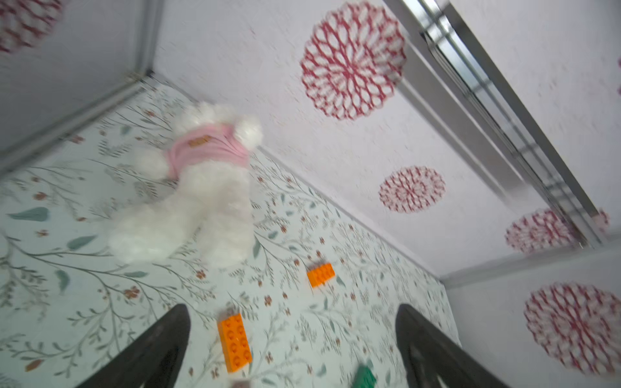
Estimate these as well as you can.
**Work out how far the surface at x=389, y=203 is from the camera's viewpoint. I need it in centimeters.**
It's roughly 69.3cm from the lens.

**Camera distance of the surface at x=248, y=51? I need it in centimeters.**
Estimated at 47.0cm.

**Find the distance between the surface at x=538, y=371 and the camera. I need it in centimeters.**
I'd say 60.7cm.

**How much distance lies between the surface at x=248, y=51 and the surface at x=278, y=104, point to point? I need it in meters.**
About 0.122m.

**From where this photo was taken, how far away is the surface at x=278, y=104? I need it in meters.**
Depth: 0.537m.

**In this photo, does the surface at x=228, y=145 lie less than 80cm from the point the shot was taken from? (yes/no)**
Yes

